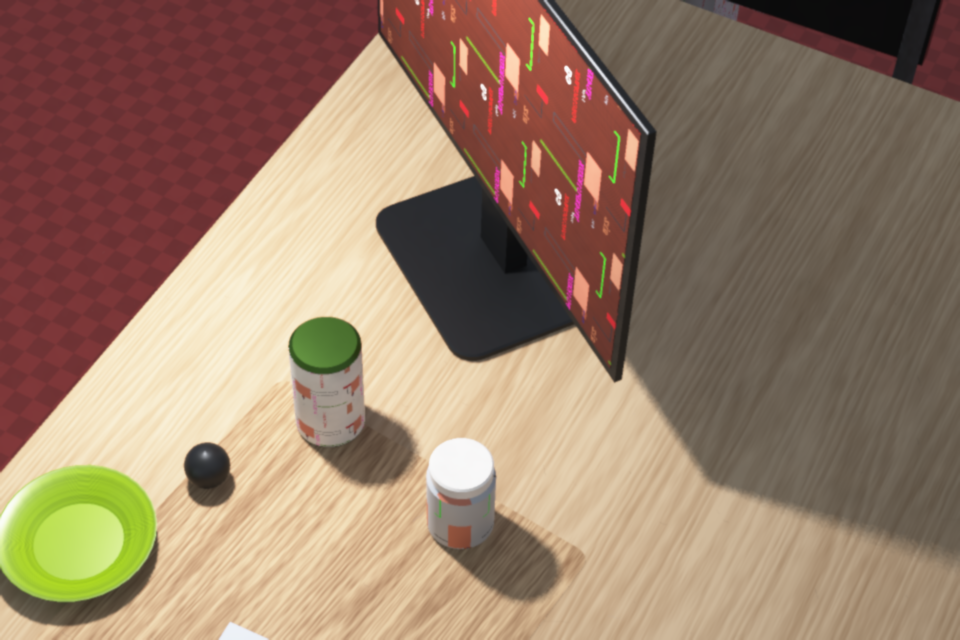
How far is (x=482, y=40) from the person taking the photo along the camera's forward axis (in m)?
1.60

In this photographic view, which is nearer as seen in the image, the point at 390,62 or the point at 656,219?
the point at 656,219

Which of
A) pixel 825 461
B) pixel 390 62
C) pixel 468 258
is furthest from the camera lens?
pixel 390 62

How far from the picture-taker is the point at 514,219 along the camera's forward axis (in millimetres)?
1686

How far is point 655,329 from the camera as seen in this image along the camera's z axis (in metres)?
1.77

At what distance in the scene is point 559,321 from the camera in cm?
176.1

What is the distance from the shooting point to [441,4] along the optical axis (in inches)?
65.61

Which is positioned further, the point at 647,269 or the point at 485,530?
the point at 647,269

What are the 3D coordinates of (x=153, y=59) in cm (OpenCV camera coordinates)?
(-58.2, -46.5, 317.0)

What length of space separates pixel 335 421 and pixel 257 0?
179.7cm

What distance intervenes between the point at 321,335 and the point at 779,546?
45.7 cm

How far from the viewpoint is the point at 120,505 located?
63.60 inches

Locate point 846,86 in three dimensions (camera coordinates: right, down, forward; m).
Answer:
(0.412, -0.262, 1.996)

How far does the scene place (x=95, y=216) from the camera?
115.44 inches

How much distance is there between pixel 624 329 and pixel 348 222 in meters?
0.42

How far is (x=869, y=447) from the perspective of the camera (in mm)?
1686

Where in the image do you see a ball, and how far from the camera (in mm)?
[207,465], 1609 mm

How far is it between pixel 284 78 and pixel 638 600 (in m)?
1.78

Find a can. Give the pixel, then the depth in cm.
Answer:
(327, 381), 158.7 cm
